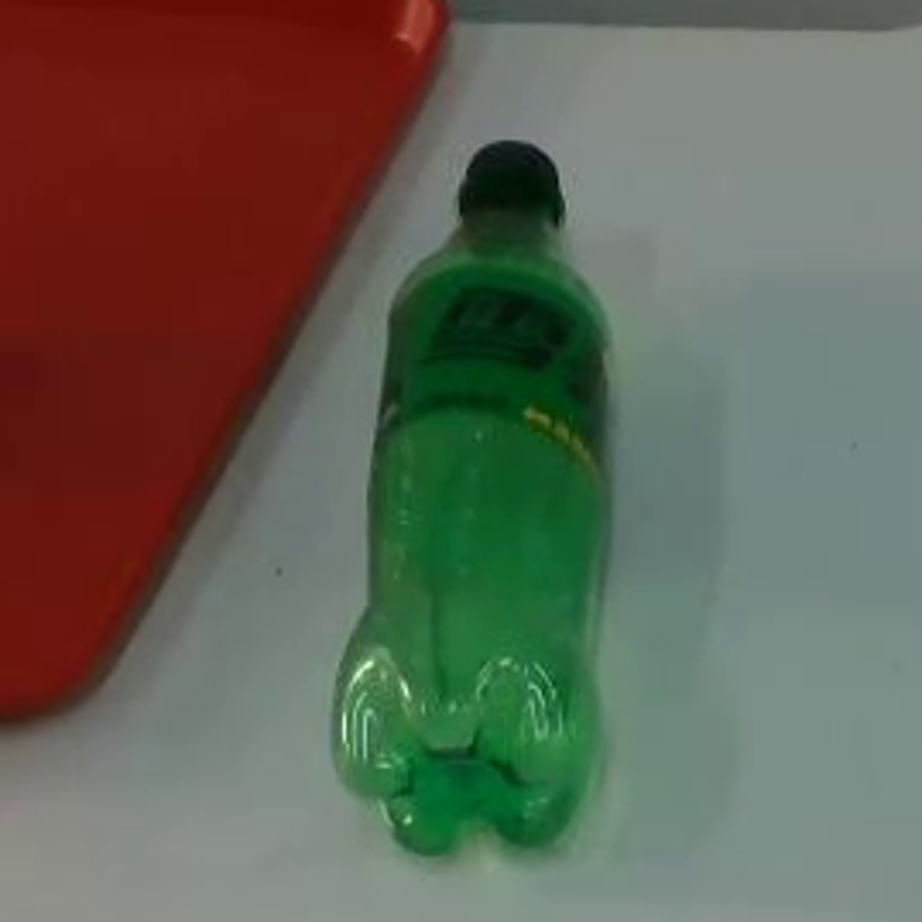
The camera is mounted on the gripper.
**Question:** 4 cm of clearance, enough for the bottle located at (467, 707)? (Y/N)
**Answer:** N.

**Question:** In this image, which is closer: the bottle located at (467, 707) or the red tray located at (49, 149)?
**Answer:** The bottle.

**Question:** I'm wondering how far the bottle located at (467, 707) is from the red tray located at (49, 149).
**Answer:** Around 34.9 cm.

